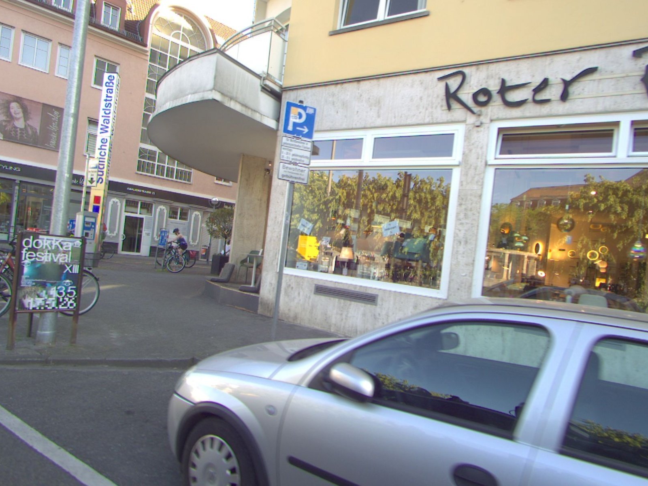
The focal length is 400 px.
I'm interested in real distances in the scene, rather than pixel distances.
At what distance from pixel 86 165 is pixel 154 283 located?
11.6 feet

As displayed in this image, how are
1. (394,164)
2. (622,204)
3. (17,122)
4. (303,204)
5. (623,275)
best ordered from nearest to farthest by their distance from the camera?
(394,164) → (303,204) → (622,204) → (623,275) → (17,122)

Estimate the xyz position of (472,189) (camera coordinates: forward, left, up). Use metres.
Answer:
(5.88, -2.19, 0.76)

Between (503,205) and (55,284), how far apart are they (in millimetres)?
10142

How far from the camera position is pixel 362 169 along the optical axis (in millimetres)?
6899

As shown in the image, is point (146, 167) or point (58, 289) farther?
point (146, 167)

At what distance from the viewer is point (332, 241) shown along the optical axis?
25.2 ft

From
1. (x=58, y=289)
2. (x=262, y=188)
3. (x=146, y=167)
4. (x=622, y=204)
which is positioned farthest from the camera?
(x=146, y=167)

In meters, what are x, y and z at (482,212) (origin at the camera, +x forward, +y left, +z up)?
(5.81, -2.34, 0.44)

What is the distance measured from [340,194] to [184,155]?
5.21 meters

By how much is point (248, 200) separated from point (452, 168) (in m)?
5.82

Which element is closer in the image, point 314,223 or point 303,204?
point 303,204

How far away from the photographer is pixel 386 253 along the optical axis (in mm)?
6772

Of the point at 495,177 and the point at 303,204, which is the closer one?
the point at 495,177

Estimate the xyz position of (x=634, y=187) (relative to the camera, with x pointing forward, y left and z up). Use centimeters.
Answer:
(1032, -818, 141)

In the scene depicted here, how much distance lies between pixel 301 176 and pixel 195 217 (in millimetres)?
20911

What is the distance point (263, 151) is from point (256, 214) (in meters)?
1.66

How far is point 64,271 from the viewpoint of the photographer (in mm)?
4830

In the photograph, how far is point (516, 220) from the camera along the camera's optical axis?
34.2 ft

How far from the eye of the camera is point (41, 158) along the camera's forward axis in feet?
66.0

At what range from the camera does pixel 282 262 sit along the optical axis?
7.69m

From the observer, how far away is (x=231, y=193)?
26086 mm

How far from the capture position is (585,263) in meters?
16.4
